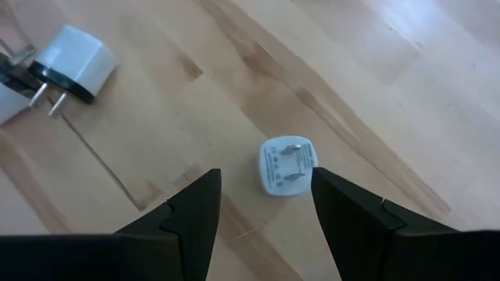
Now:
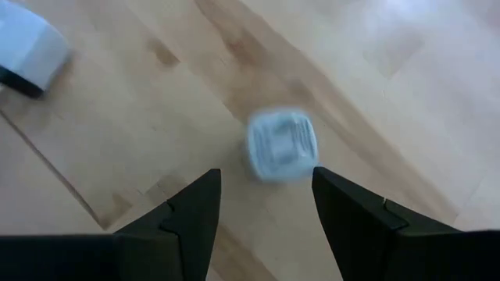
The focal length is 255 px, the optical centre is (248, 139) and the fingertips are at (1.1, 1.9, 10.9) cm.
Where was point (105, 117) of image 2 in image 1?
[141, 119]
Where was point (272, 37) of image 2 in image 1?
[281, 51]
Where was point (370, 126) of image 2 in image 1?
[369, 130]
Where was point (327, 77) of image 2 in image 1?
[330, 85]
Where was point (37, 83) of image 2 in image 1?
[92, 91]
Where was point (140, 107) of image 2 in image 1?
[169, 111]
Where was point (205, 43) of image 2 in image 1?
[224, 56]
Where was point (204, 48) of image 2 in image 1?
[223, 61]
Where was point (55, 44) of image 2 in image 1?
[106, 61]
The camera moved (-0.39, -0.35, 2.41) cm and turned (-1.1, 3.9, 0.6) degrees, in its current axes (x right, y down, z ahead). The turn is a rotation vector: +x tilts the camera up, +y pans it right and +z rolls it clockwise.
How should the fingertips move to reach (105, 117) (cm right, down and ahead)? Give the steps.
In image 1: (141, 119)
Lens distortion: small
Corrected for the turn = (141, 119) rotated by (1.1, -3.9, -0.6) degrees = (120, 115)
Parallax in x = 120 - 105 = 15 px
Pixels from centre = 120 - 248 = -128 px
Depth = (focal length * move right - pixels from centre * move ahead) / parallax = (255 * (-0.39) - (-128) * 2.41) / 15 = (-99.45 - (-308.48)) / 15 = 209.03 / 15 = 13.9 cm
Right of the camera = (x - centre x) * depth / focal length = (105 - 248) * 13.9 / 255 = -7.8 cm
Down from the camera = (y - centre y) * depth / focal length = (117 - 139) * 13.9 / 255 = -1.2 cm
Offset = (right, down, depth) - fingertips = (-7.8, -1.2, 13.9) - (1.1, 1.9, 10.9) = (-8.9, -3.1, 3.0) cm
Between the fingers? no
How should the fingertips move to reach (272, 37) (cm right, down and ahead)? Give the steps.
In image 1: (281, 51)
Lens distortion: small
Corrected for the turn = (281, 51) rotated by (1.1, -3.9, -0.6) degrees = (263, 46)
Parallax in x = 263 - 272 = -9 px, too small to triangulate
Depth by eye ≈ 15.7 cm
Right of the camera = (x - centre x) * depth / focal length = (272 - 248) * 15.7 / 255 = 1.5 cm
Down from the camera = (y - centre y) * depth / focal length = (37 - 139) * 15.7 / 255 = -6.3 cm
Offset = (right, down, depth) - fingertips = (1.5, -6.3, 15.7) - (1.1, 1.9, 10.9) = (0.4, -8.2, 4.8) cm
Between the fingers? no
